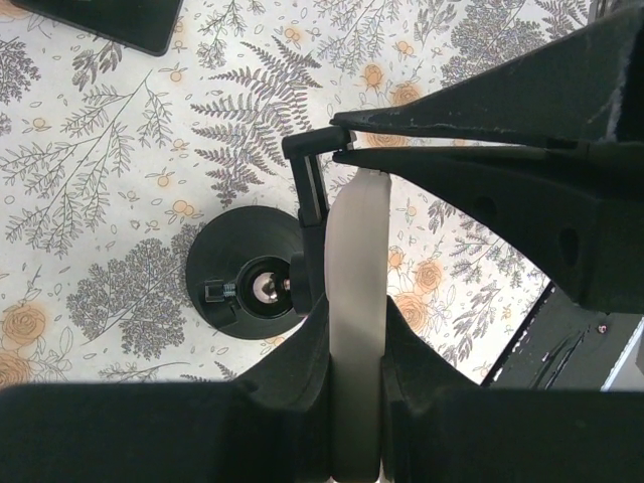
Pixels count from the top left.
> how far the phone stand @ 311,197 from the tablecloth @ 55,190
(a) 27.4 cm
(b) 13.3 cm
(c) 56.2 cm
(a)
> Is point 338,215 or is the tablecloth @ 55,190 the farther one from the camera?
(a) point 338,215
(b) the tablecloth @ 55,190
(b)
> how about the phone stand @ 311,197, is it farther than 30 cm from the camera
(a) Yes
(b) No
(b)
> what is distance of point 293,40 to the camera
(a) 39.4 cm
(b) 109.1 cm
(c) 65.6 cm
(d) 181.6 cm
(a)
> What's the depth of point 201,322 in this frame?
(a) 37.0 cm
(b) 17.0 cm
(a)
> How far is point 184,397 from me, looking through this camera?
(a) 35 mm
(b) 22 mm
(a)
